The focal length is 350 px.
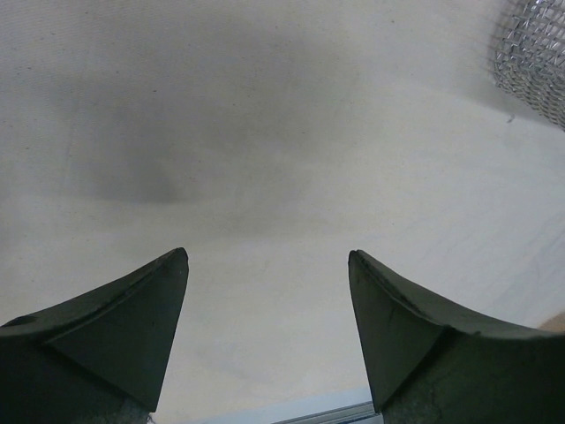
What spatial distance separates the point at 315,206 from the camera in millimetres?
198

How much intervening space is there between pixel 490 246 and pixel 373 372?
9.55 inches

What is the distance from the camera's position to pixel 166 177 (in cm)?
15.7

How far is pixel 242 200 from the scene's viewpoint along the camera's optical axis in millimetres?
179

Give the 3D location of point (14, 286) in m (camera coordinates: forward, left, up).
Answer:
(0.166, 0.129, -0.034)

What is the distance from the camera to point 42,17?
0.351ft

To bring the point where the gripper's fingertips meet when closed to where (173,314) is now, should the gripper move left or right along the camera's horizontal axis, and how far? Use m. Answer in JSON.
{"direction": "left", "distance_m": 0.035}

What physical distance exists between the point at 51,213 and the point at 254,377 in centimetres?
23.2

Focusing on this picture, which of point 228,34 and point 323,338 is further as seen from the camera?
point 323,338

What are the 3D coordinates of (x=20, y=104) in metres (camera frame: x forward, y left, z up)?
(0.120, 0.091, 0.039)

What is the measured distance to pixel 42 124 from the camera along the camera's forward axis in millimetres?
126

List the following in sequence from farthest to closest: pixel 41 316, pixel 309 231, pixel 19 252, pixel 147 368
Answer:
pixel 309 231 > pixel 19 252 > pixel 147 368 > pixel 41 316

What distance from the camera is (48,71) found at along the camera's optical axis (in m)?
0.117

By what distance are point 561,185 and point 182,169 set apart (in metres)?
0.289

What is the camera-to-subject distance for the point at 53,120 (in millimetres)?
127

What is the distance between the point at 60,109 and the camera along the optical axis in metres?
0.125

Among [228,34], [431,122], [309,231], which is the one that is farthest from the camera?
[309,231]

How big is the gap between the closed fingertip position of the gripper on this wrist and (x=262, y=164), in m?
0.047

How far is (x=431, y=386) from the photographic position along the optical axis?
69 millimetres

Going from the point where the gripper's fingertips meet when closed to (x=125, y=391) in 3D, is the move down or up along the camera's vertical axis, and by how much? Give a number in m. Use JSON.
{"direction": "down", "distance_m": 0.029}

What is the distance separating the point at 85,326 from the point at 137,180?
9.2cm

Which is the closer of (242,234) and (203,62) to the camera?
(203,62)

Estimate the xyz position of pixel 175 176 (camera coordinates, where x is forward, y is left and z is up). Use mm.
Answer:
(158, 48, 18)

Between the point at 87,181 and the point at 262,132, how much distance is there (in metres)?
0.078

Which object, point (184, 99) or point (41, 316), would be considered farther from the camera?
point (184, 99)

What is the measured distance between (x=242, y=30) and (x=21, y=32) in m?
0.071

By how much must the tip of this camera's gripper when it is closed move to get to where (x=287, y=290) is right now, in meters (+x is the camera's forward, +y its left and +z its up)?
(0.093, -0.010, -0.034)
